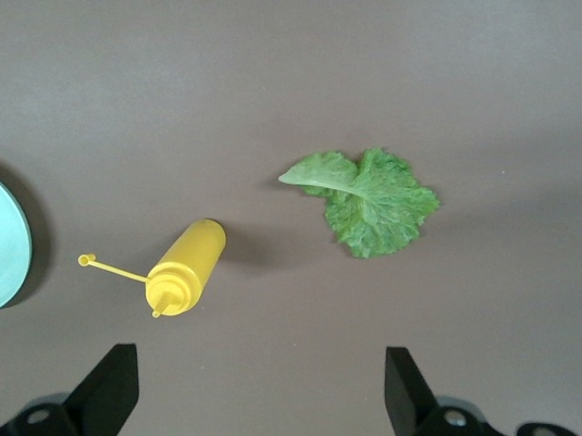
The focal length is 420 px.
**Question:** In this picture, how far from the camera is the surface at (425,262) (cm)? Use a full sentence.
**Answer:** The depth at the surface at (425,262) is 49.1 centimetres.

**Question:** Which is the more faraway one, the surface at (282,28) or the surface at (199,303)? Use a full sentence.
**Answer:** Between the surface at (199,303) and the surface at (282,28), the one that lies farther from the camera is the surface at (199,303).

**Question:** What's the camera depth reading for the surface at (530,154) (cm)? Use a full sentence.
**Answer:** In camera coordinates, the surface at (530,154) has a depth of 45.3 centimetres.

**Question:** Camera-to-surface at (265,215) range (cm)? Use a full sentence.
**Answer:** The camera sees the surface at (265,215) at a depth of 48.2 centimetres.

**Question:** Give me the range from the camera to the surface at (156,50). (Unit: cm) Use a full sentence.
**Answer:** From the viewpoint of this photo, the surface at (156,50) is 43.6 centimetres away.

**Question:** In this picture, how far from the camera is the surface at (75,170) (cm)? Use a full sentence.
**Answer:** The distance from the camera to the surface at (75,170) comes out to 47.5 centimetres.

